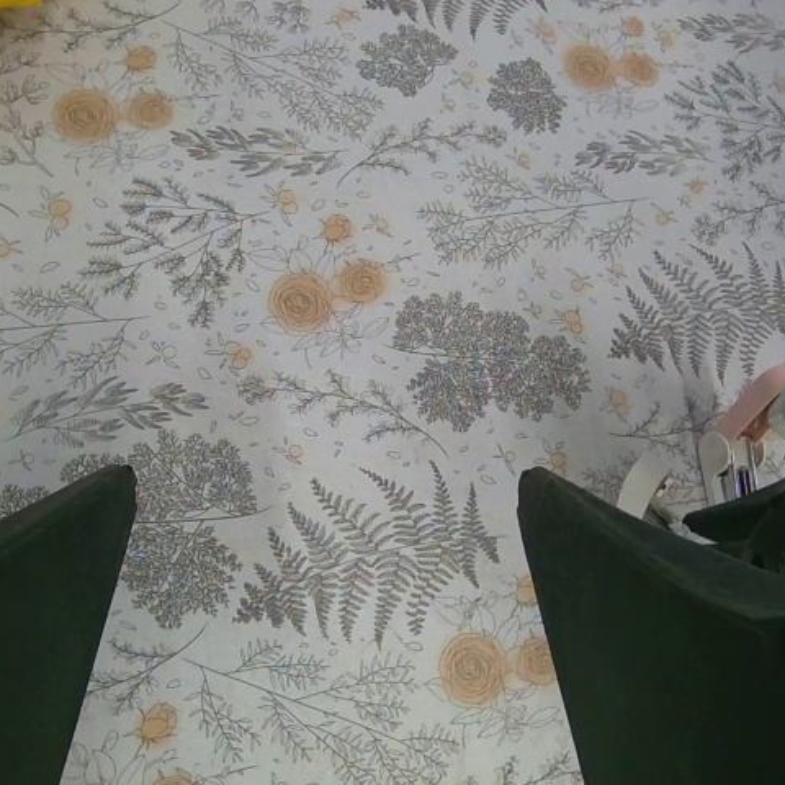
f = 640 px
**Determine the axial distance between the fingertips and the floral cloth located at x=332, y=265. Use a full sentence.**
Moving straight along its axis, the tool tip reaches the level of the floral cloth located at x=332, y=265 after 0.241m.

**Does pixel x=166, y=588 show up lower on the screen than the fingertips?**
Yes.

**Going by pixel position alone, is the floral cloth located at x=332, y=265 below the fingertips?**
No.

